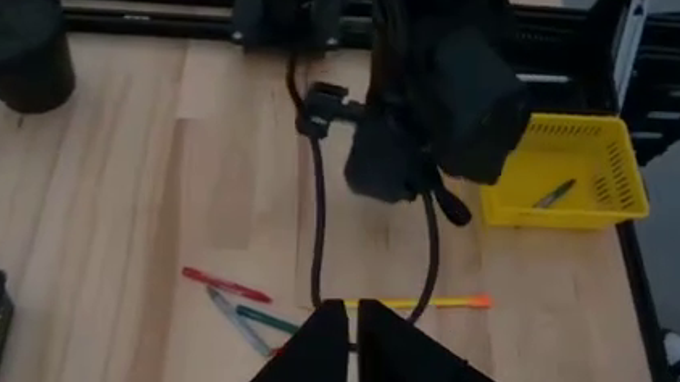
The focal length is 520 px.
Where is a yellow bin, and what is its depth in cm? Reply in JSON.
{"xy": [574, 145], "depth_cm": 56.0}
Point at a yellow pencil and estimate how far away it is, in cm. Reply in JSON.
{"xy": [477, 300], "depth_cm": 49.8}
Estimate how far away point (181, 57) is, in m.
0.605
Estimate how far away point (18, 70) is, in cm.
48.8
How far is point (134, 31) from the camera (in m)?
0.611
